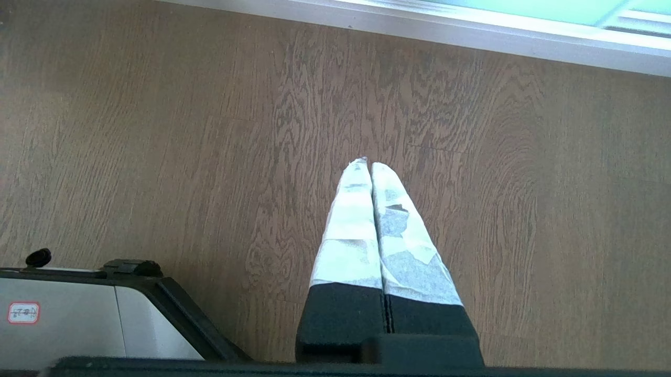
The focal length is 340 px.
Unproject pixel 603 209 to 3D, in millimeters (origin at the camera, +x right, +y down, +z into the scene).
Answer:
(520, 39, 657)

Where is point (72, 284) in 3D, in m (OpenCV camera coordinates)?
(-0.322, 0.115, 0.405)

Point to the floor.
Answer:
(157, 130)

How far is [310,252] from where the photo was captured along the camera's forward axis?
0.635m

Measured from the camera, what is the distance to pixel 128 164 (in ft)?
2.116

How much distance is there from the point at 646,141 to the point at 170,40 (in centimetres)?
97.6

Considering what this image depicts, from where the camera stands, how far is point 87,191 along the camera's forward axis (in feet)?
2.091

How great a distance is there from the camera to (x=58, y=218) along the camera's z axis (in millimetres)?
630

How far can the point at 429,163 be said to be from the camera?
0.654m

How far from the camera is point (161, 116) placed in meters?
0.657

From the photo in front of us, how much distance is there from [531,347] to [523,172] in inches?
13.09

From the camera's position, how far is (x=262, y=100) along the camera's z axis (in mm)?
664

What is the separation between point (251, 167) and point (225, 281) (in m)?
0.219

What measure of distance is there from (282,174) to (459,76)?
0.400 meters

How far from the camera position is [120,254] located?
62.5cm
